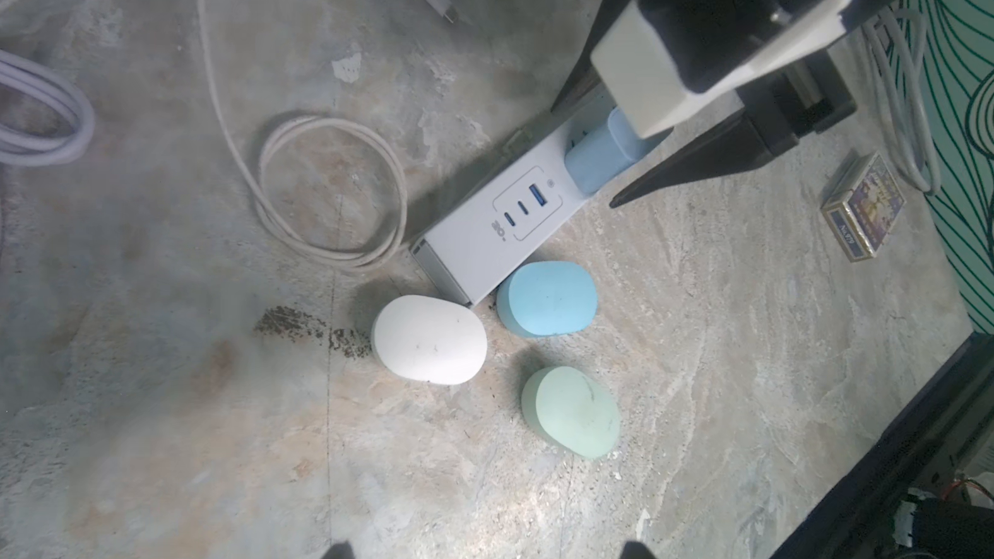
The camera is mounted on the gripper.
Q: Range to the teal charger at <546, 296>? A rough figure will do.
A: around 9 inches
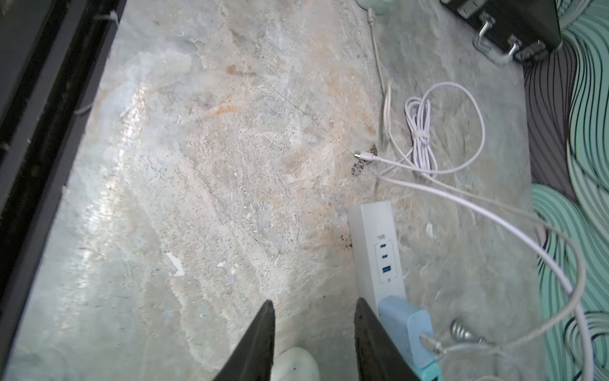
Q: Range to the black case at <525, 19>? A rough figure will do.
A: around 16 inches
